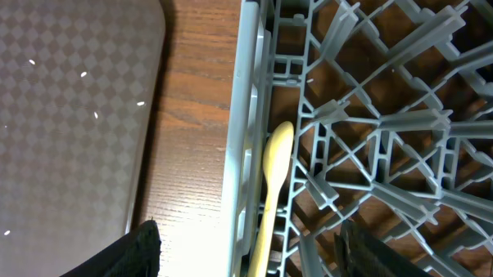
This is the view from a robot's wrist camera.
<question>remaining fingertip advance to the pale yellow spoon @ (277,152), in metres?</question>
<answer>Approximately 0.116 m.</answer>
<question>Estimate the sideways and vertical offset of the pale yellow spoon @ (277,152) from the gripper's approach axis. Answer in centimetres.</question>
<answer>You'd move 2.5 cm right and 2.0 cm down.</answer>
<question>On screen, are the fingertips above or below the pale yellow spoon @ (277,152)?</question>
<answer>In the frame, the fingertips are below the pale yellow spoon @ (277,152).</answer>
